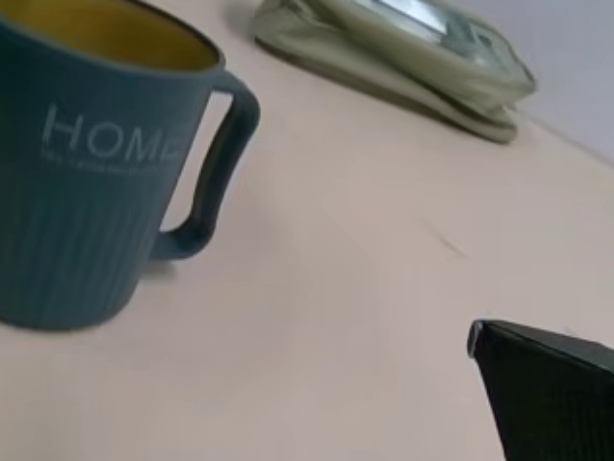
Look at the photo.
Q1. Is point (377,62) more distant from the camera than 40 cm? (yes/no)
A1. yes

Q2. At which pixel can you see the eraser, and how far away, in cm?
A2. eraser not found

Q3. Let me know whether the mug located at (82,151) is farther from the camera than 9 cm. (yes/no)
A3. yes

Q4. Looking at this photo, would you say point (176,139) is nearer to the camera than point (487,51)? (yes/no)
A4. yes

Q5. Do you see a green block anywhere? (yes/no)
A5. no

